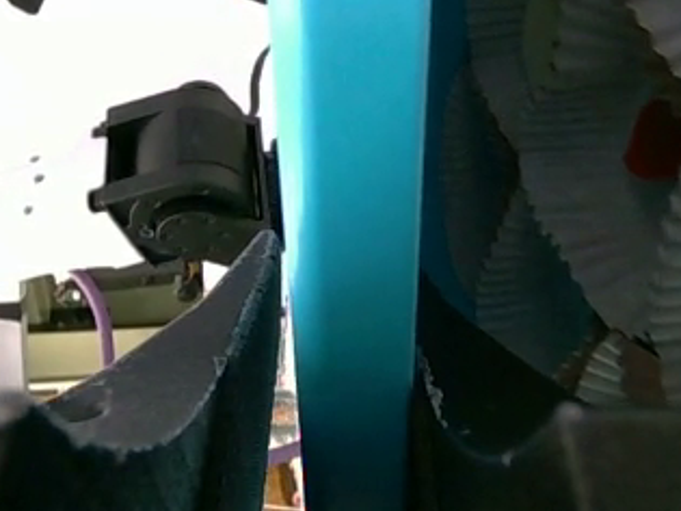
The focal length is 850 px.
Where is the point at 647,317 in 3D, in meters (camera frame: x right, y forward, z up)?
(0.065, 0.181, -0.013)

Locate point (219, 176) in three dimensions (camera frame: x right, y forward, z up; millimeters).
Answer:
(-60, 417, 40)

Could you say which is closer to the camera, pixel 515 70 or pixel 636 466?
pixel 636 466

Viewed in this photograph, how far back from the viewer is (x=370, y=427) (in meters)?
0.091

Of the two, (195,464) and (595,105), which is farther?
(595,105)

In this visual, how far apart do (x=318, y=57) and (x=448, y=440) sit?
0.033m

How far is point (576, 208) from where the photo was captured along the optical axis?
0.665ft

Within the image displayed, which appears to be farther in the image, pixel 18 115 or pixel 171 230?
pixel 18 115

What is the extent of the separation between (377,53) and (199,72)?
710 millimetres

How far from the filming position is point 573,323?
0.214 meters

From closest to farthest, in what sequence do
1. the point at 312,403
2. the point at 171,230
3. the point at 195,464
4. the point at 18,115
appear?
the point at 195,464
the point at 312,403
the point at 171,230
the point at 18,115

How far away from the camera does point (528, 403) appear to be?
0.082m

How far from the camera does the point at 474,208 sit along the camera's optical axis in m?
0.266

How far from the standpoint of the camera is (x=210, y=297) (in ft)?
0.383

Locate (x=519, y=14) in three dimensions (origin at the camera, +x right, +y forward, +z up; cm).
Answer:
(4.9, 22.4, 6.6)

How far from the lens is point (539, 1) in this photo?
211 mm

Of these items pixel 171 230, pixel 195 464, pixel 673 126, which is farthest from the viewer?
pixel 171 230

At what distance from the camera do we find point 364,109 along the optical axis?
7.1cm

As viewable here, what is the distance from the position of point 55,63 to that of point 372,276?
0.709m

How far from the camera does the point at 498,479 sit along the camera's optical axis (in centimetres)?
4.5

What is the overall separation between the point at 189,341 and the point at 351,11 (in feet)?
0.158

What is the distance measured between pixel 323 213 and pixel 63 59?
708 millimetres

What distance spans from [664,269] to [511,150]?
87mm
